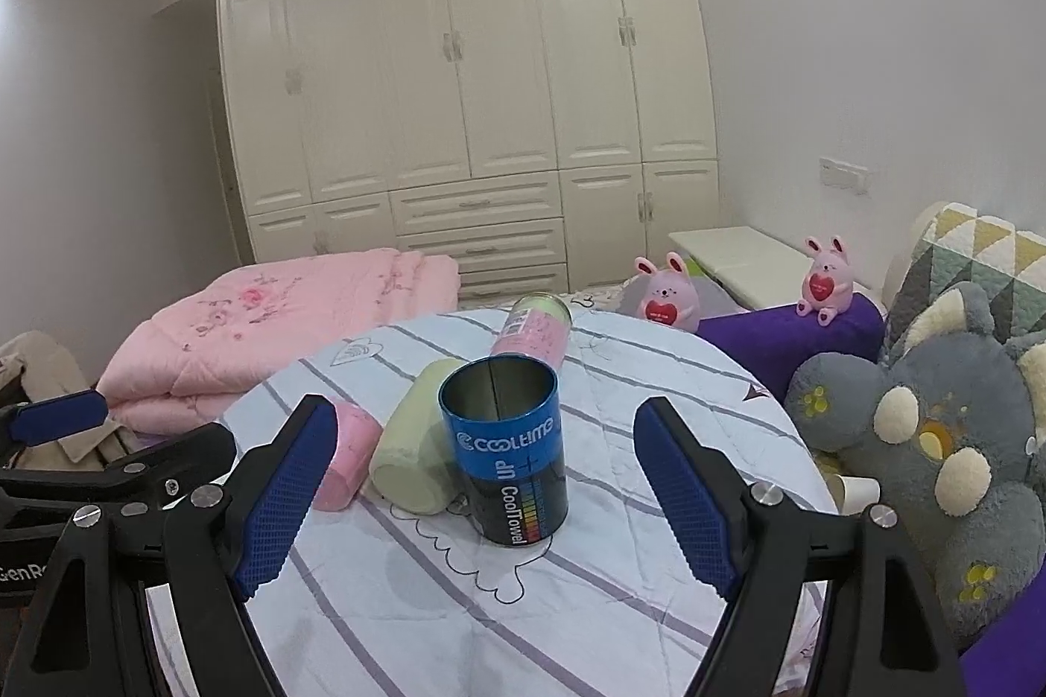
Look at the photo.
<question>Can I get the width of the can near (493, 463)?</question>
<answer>I'd estimate 5.9 centimeters.</answer>
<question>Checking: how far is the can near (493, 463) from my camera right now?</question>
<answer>It's about 23.1 centimeters away.</answer>
